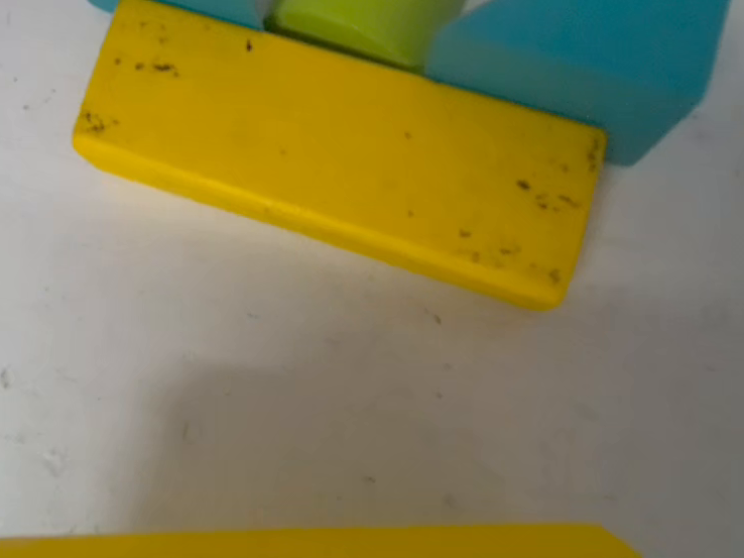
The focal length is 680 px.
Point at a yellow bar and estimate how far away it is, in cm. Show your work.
Pixel: (422, 175)
Edge pixels: (92, 79), (585, 224)
Size in the image = sqrt((585 - 92)**2 + (224 - 79)**2) = 514 px
True size ~ 8.9 cm
Depth = focal length * true size / size in the image = 680 * 8.9 / 514 = 11.8 cm
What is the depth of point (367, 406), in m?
0.126
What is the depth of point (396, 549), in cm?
9.1
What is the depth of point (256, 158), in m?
0.119
